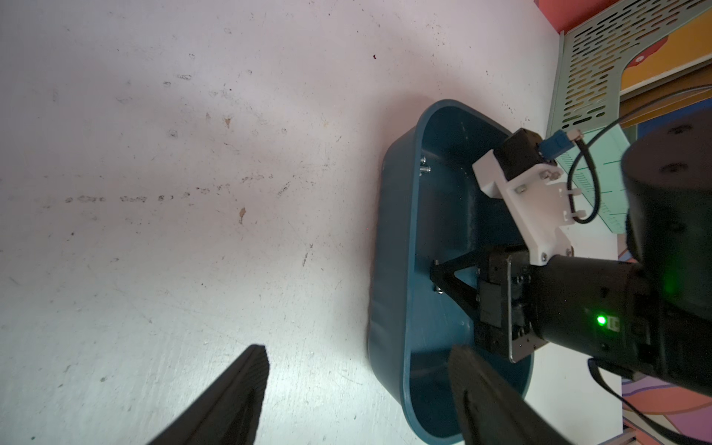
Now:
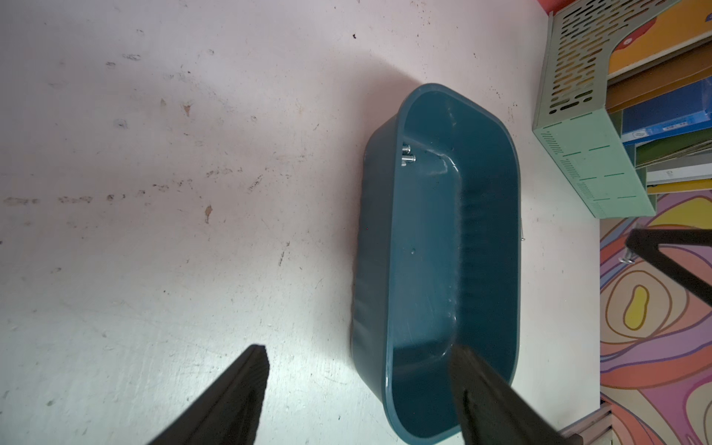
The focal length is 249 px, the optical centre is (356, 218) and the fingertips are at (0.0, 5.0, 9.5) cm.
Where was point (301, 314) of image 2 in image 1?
[322, 313]
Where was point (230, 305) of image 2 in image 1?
[258, 300]
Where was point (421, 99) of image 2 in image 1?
[437, 114]
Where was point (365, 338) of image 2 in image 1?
[383, 339]
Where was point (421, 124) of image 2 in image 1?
[437, 137]
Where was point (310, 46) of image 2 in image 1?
[335, 66]
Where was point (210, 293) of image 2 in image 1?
[241, 288]
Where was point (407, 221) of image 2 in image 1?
[422, 229]
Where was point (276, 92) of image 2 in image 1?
[304, 107]
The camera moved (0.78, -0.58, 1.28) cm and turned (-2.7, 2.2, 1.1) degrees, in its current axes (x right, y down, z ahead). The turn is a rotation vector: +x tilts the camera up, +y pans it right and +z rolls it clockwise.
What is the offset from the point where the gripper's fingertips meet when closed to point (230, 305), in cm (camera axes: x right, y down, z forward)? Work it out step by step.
Same point in image 1: (258, 300)
Lens distortion: small
With the camera's turn undone = (258, 300) rotated by (2.7, -2.2, -1.1) degrees = (250, 290)
Shift in x = 250 − 230 = 20 px
Pixels from centre = 250 − 356 = -106 px
Depth = (focal length × move right − pixels from centre × move ahead) / shift = (249 × 0.78 − (-106) × 1.28) / 20 = (194.22 − (-135.68)) / 20 = 329.9 / 20 = 16.5 cm
Right of the camera ≈ -8.4 cm
Down from the camera ≈ 5.4 cm
From the fingertips = (right, down, depth) − fingertips = (-8.4, 5.4, 16.5) − (0.0, 5.0, 9.5) = (-8.4, 0.4, 7.0) cm
If I closed now, would that point be between the fingertips? no
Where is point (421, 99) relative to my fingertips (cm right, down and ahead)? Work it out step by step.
Same point in image 1: (437, 114)
Lens distortion: small
With the camera's turn undone = (437, 114) rotated by (2.7, -2.2, -1.1) degrees = (426, 100)
Shift in x = 426 − 421 = 5 px, too small to triangulate
Depth ≈ 19.3 cm
Right of the camera ≈ 5.1 cm
Down from the camera ≈ -8.6 cm
From the fingertips = (right, down, depth) − fingertips = (5.1, -8.6, 19.3) − (0.0, 5.0, 9.5) = (5.1, -13.6, 9.8) cm
If I closed now, would that point be between the fingertips? no
